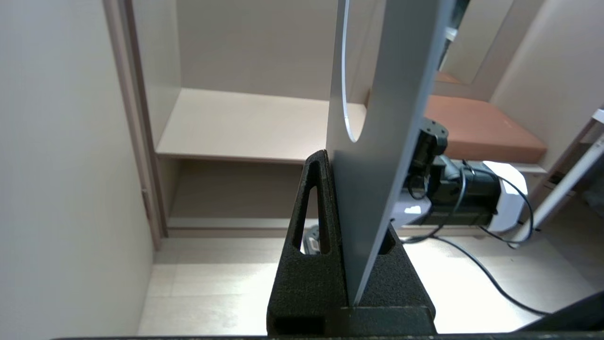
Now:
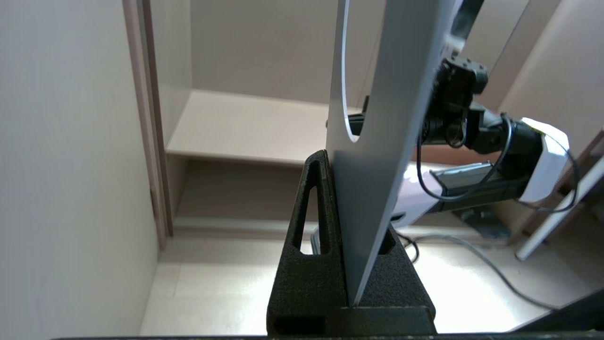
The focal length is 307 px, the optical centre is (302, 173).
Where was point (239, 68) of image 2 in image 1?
[229, 65]
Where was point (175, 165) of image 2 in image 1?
[166, 165]
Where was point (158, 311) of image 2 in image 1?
[155, 312]
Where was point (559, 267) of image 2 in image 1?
[551, 256]
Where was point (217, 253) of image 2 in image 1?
[212, 252]
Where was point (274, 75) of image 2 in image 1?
[264, 71]
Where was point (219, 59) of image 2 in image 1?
[208, 57]
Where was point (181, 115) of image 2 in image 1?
[172, 115]
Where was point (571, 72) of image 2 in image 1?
[560, 62]
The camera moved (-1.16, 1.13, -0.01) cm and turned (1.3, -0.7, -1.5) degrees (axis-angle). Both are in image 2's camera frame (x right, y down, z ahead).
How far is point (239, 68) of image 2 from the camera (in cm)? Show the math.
Same point in image 1: (229, 65)
Lens distortion: small
Without the rotation = (229, 65) rotated by (-1.3, 0.7, 1.5) degrees = (236, 71)
Parallax in x = 236 - 239 = -3 px, too small to triangulate
Estimated depth ≈ 115.2 cm
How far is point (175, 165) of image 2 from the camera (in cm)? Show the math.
Same point in image 1: (166, 165)
Lens distortion: small
Without the rotation = (166, 165) rotated by (-1.3, 0.7, 1.5) degrees = (171, 169)
Parallax in x = 171 - 175 = -4 px, too small to triangulate
Estimated depth ≈ 103.3 cm
